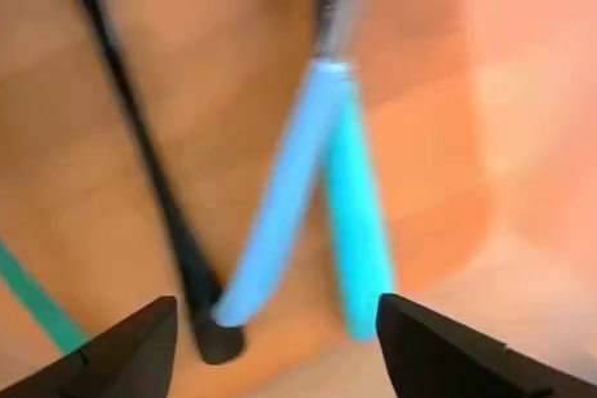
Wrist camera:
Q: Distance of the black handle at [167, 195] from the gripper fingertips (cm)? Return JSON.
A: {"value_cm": 4.4}
